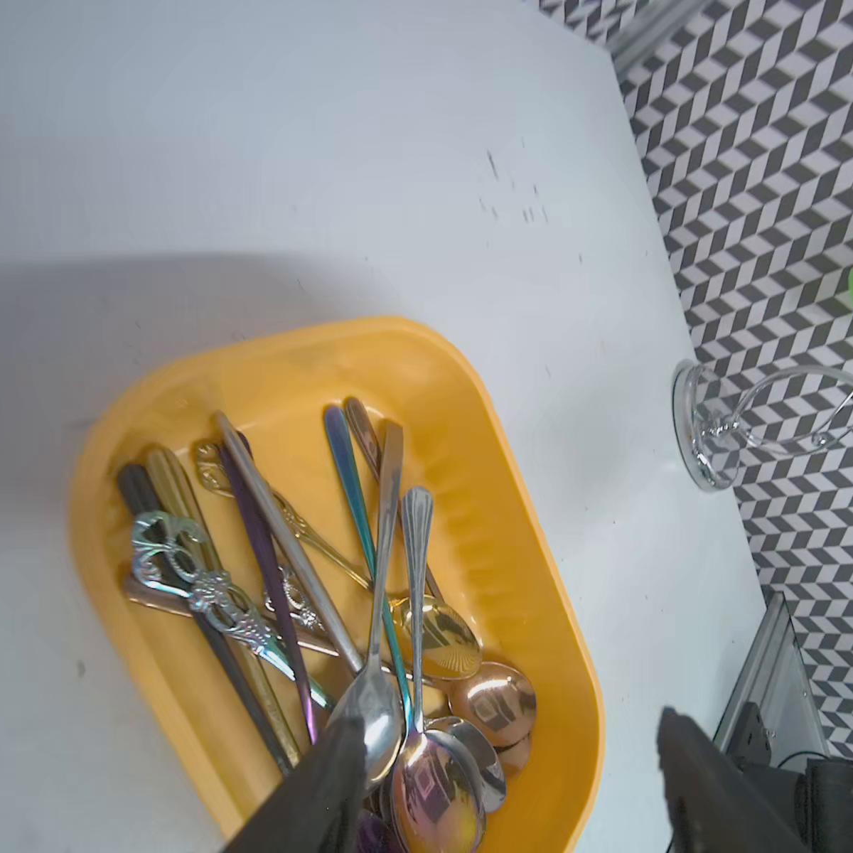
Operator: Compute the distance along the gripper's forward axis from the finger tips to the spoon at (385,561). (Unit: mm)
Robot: 140 mm
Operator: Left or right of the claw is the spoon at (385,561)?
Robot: left
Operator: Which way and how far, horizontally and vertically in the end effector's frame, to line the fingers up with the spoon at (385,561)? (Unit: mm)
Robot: 55 mm left; 71 mm down
